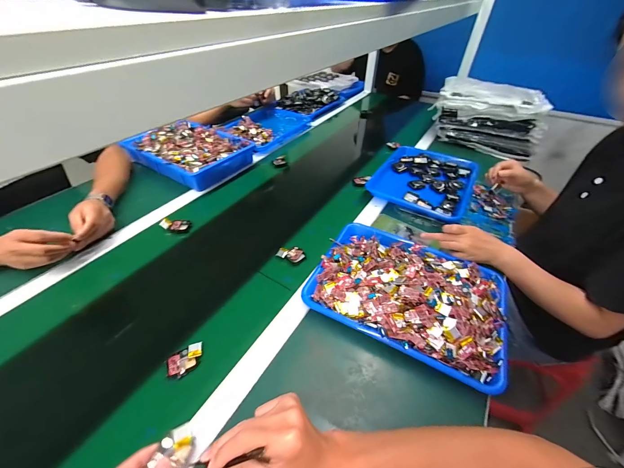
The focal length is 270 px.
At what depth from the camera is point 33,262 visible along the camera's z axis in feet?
1.68

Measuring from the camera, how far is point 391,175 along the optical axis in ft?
2.58

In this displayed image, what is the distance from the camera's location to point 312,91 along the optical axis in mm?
1239

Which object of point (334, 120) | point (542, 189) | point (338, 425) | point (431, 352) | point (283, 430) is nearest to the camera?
point (283, 430)

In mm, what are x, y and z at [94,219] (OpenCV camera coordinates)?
(-447, -29, 562)

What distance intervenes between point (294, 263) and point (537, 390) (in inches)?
40.74

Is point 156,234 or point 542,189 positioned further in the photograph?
point 542,189

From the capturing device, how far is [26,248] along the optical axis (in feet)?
1.62

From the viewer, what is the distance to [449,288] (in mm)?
470

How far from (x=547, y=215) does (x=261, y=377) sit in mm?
892

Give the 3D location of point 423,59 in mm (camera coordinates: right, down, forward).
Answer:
(622, -969, 1519)

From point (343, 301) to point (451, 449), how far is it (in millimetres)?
231

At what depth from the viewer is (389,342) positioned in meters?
0.42

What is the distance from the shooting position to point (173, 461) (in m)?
0.31

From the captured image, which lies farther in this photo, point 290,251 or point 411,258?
point 290,251

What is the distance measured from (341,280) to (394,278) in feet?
0.33

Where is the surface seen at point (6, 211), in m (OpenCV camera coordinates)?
(-0.750, -0.055, 0.672)

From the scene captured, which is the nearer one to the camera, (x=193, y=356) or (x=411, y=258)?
(x=193, y=356)

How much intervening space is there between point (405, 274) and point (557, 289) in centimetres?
30.5

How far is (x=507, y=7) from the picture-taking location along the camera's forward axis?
3.269 ft

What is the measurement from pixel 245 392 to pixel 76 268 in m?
0.45

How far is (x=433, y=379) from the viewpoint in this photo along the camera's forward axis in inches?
15.82

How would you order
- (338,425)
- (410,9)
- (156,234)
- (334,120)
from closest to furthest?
1. (338,425)
2. (410,9)
3. (156,234)
4. (334,120)
